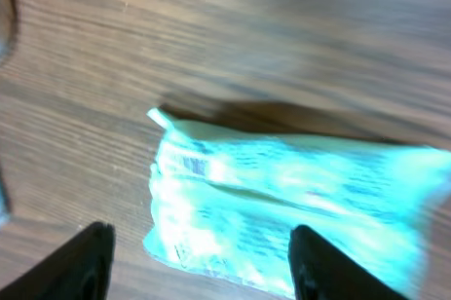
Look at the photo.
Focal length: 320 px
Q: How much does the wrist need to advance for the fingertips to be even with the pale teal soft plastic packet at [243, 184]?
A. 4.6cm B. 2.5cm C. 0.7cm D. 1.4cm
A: A
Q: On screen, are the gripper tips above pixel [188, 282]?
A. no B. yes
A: B
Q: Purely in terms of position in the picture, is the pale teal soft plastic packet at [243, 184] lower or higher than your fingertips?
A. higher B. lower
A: A
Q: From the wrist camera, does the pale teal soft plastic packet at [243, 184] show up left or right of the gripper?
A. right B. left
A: A
